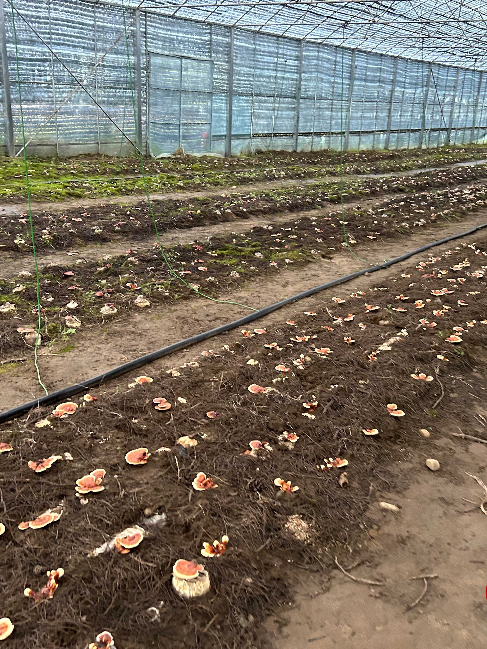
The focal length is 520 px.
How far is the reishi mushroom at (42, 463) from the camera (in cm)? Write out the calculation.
Edge pixels: (28, 465), (62, 458)
Real size: about 21.3 cm
Apparent size = sqrt((62 - 28)^2 + (465 - 458)^2) = 35 px
Depth = focal length * real size / apparent size = 520 * 21.3 / 35 = 316.5 cm
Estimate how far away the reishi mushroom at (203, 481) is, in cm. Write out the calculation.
Edge pixels: (192, 485), (218, 485)
Real size: about 15.3 cm
Apparent size = 218 - 192 = 26 px
Depth = focal length * real size / apparent size = 520 * 15.3 / 26 = 306.0 cm
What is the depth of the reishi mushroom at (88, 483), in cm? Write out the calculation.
Edge pixels: (75, 487), (104, 487)
Real size: about 17.1 cm
Apparent size = 104 - 75 = 29 px
Depth = focal length * real size / apparent size = 520 * 17.1 / 29 = 306.6 cm
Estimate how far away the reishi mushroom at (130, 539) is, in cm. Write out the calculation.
Edge pixels: (116, 548), (142, 528)
Real size: about 16.8 cm
Apparent size = sqrt((142 - 116)^2 + (548 - 528)^2) = 33 px
Depth = focal length * real size / apparent size = 520 * 16.8 / 33 = 264.7 cm
